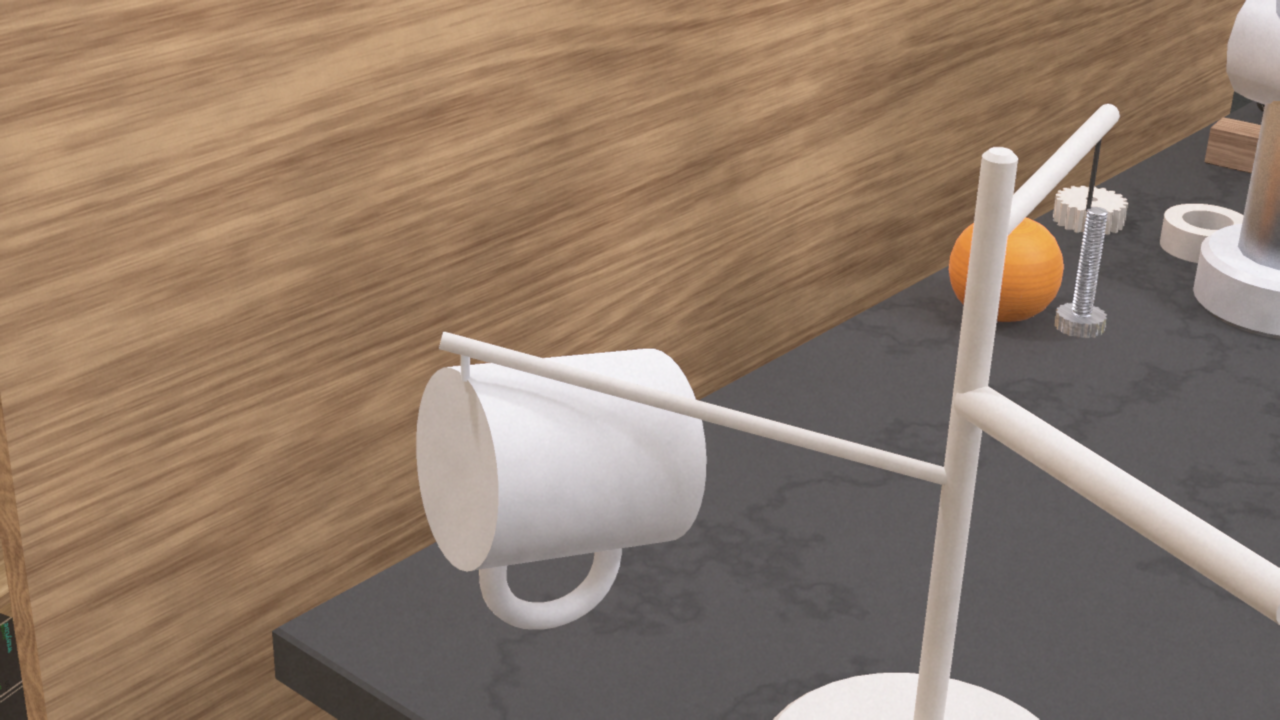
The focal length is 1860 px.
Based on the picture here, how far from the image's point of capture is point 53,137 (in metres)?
0.844

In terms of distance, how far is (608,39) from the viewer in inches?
44.03

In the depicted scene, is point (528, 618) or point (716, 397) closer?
point (528, 618)

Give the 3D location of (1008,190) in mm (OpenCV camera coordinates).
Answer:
(117, -54, 590)

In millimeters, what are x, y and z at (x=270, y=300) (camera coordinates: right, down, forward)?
(-194, -31, 978)

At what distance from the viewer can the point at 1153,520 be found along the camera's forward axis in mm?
551

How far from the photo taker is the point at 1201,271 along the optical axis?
1.102 m

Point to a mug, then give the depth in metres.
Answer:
[555, 473], 0.622 metres

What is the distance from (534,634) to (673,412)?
0.612ft

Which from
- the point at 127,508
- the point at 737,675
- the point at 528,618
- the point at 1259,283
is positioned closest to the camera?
the point at 528,618

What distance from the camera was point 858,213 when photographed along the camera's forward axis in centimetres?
140.7

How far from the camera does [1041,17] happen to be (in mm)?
1527

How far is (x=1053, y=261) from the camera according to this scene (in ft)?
3.457

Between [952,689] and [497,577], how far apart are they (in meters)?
0.202

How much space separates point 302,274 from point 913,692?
0.419 m

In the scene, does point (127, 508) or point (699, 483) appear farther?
point (127, 508)

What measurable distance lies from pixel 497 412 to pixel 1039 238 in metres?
0.521

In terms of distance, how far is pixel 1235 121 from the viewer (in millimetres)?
1320
